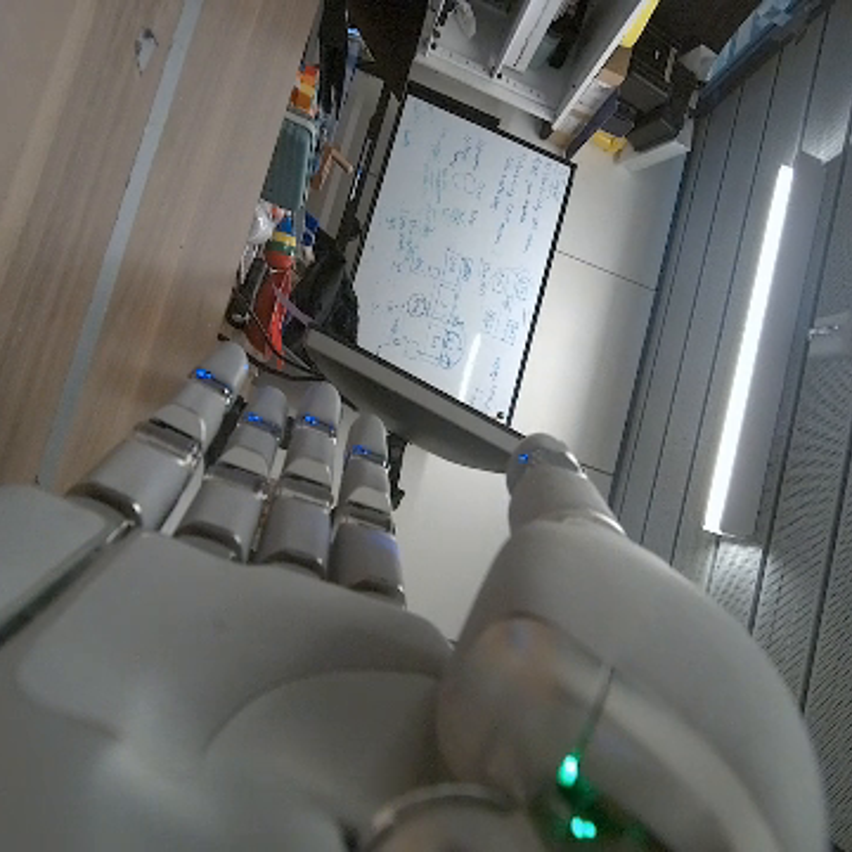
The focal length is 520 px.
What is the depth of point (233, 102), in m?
0.368
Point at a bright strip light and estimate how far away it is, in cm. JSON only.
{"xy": [749, 356], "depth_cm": 170.8}
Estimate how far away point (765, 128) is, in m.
1.988
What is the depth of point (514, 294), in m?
1.959
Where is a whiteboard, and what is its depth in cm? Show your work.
Pixel: (467, 249)
Edge pixels: (365, 229), (546, 277)
Size in the image = sqrt((546 - 365)^2 + (277 - 229)^2) = 187 px
True size: about 68.9 cm
Distance from the camera = focal length * true size / size in the image = 520 * 68.9 / 187 = 191.6 cm
